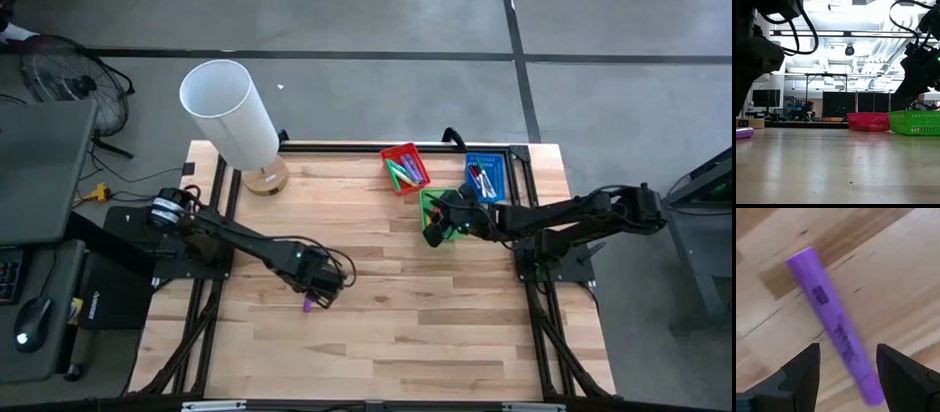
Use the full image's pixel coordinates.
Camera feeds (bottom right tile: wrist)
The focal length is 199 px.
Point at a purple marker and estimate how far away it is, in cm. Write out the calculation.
Position in the image: (833, 325)
Edge pixels: (827, 333), (850, 322)
Apparent span = sqrt((850 - 827)**2 + (333 - 322)**2) = 25 px
Real span ~ 1.7 cm
Depth = focal length * real span / apparent span = 199 * 1.7 / 25 = 13.5 cm
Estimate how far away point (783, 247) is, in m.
0.122
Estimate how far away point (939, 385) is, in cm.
6.4
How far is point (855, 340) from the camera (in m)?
0.132
